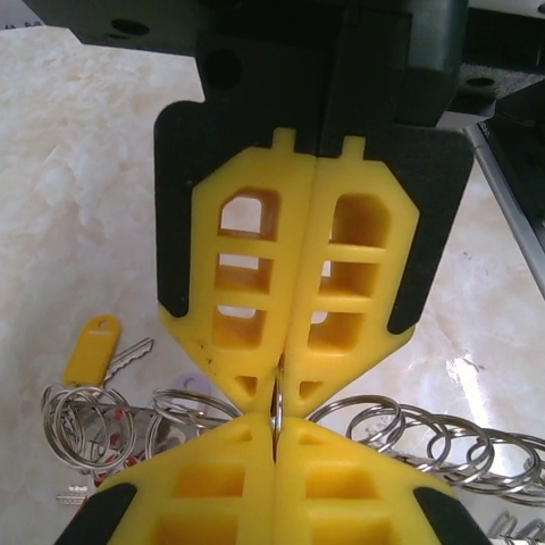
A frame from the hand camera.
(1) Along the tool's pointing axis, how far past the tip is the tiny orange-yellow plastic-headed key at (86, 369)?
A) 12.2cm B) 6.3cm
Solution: A)
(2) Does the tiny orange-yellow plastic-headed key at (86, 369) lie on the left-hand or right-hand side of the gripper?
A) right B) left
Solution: B)
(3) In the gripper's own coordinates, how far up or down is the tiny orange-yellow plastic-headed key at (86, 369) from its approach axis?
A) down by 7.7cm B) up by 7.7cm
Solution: A)
